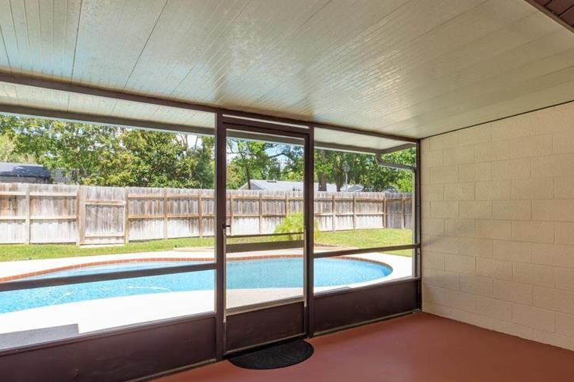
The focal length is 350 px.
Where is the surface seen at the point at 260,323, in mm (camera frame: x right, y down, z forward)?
(-257, 1373, 3596)

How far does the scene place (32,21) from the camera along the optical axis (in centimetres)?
203

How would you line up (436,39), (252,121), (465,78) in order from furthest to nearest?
1. (252,121)
2. (465,78)
3. (436,39)

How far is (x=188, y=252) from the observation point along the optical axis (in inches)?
147

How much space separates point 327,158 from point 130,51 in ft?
8.52

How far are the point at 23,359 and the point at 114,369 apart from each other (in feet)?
1.93

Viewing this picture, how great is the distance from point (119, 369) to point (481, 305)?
12.4ft

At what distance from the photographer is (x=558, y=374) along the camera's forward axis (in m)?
2.62

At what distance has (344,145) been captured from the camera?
4.73 metres

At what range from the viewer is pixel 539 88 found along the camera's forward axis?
286cm

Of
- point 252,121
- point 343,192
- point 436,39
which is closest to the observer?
point 436,39

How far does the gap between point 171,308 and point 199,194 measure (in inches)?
45.6

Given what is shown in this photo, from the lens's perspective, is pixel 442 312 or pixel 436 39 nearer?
pixel 436 39

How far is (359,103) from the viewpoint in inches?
133

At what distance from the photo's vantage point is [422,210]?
4738 millimetres

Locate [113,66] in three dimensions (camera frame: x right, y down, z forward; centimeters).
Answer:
(-114, -83, 261)

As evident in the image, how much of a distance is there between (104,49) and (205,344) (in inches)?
97.2

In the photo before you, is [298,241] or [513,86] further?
[298,241]

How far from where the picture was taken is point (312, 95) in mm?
3179

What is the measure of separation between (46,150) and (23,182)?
1.11 feet

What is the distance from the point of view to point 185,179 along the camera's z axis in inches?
153

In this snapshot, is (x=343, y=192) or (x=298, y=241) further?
(x=343, y=192)

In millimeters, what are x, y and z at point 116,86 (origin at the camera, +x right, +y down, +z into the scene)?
(-1306, -804, 3011)
